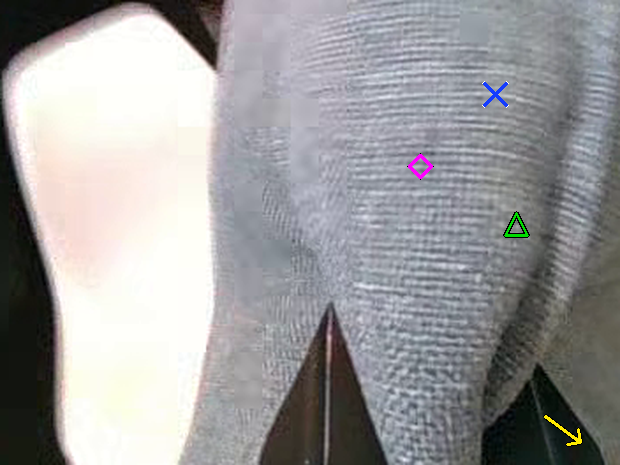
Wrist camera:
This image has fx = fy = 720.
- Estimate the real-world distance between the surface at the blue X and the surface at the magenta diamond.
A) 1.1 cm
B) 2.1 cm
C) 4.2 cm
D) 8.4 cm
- A)
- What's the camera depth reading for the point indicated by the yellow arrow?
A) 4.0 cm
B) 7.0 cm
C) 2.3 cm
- B)
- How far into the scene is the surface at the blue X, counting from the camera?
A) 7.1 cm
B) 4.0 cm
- A)
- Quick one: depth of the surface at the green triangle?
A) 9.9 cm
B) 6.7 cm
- B)
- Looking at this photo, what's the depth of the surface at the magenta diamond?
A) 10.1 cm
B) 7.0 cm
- B)
